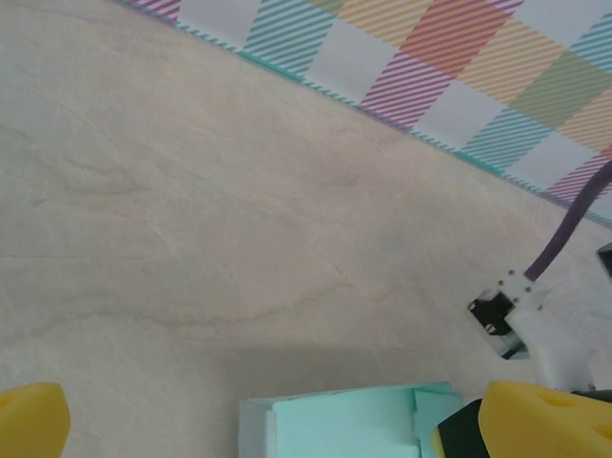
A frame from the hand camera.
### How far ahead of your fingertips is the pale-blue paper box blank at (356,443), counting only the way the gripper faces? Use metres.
0.132 metres

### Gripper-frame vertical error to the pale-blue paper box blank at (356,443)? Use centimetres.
Down: 18.0 centimetres

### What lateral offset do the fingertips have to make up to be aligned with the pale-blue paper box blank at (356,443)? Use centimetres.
Right: 6.1 centimetres

